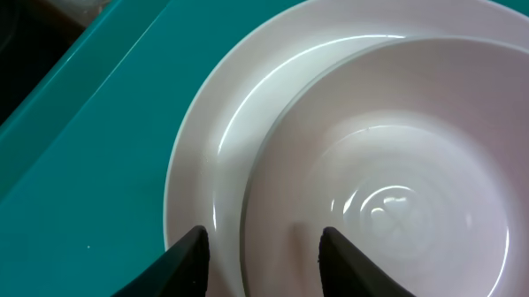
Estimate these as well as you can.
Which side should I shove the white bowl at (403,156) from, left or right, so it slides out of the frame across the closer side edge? left
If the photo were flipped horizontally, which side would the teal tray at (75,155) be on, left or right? right
